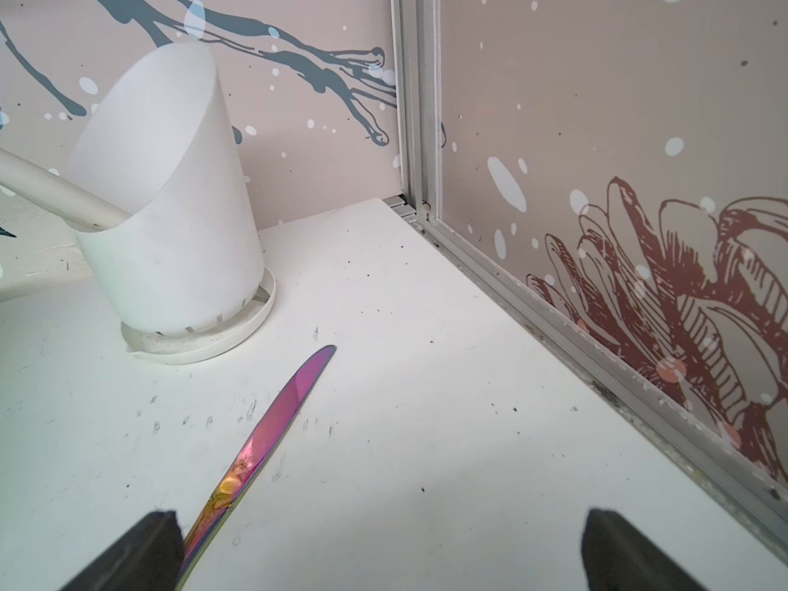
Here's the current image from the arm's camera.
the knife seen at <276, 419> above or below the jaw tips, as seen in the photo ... above
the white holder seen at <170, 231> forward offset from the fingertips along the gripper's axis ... 18 cm
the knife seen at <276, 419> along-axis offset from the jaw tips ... 14 cm
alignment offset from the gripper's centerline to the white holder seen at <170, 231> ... left: 13 cm / up: 0 cm
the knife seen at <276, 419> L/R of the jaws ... left
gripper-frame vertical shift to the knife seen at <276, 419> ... down: 9 cm
